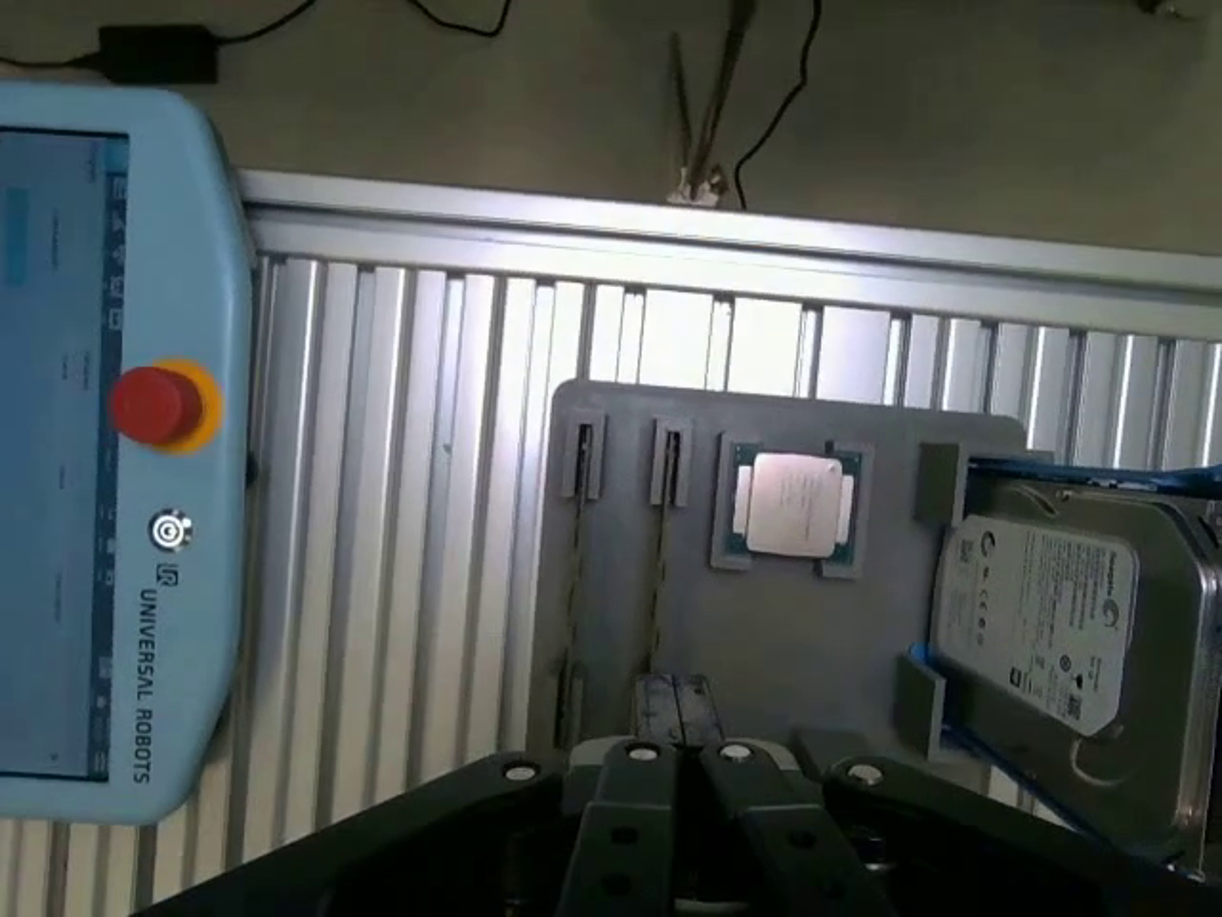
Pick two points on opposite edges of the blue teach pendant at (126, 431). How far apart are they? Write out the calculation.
True size ≈ 29.5 cm
Edges: (126, 88), (126, 824)
Apparent size = 824 − 88 = 736 px
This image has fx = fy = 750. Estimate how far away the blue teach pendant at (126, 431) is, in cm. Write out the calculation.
Depth = focal length × true size ÷ apparent size = 750 × 29.5 ÷ 736 = 30.1 cm
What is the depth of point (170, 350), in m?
0.295
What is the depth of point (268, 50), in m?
1.159
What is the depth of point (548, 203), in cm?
33.4
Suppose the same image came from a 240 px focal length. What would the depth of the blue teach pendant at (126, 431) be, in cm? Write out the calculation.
Depth = focal length × true size ÷ apparent size = 240 × 29.5 ÷ 736 = 9.6 cm
